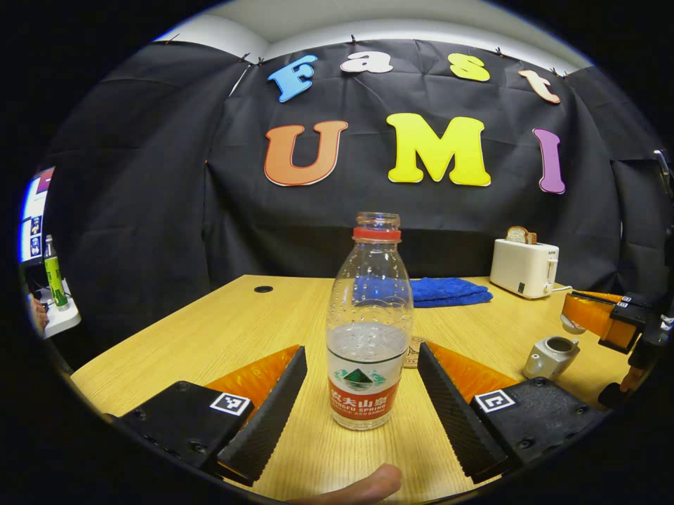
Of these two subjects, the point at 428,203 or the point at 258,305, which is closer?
the point at 258,305

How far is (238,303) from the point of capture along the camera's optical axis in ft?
1.562

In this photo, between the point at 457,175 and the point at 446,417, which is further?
the point at 457,175

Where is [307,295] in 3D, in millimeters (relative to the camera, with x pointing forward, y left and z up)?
(556, 77, -123)

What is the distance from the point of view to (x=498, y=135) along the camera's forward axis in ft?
1.754

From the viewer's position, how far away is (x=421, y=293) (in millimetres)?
461

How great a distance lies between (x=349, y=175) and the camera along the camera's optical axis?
26.10 inches

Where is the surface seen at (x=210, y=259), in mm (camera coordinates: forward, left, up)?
(751, 477, -29)

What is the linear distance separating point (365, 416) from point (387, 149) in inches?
29.07

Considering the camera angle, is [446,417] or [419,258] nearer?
[446,417]

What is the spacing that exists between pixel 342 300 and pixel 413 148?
67.4 centimetres

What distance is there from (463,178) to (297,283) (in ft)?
2.091

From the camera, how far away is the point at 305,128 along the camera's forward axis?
2.239ft

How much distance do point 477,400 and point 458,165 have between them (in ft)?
2.387

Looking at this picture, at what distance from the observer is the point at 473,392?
0.242ft

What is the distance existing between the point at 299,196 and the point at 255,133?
0.365 meters

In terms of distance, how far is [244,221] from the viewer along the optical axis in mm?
731

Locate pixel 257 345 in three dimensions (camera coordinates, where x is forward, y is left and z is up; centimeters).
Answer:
(30.9, 12.9, -16.3)

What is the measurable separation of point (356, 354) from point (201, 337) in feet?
1.058

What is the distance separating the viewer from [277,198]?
70.2 cm

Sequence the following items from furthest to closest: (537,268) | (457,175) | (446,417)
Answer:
(457,175)
(537,268)
(446,417)

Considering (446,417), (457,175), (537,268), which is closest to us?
(446,417)

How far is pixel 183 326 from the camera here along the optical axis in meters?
0.331
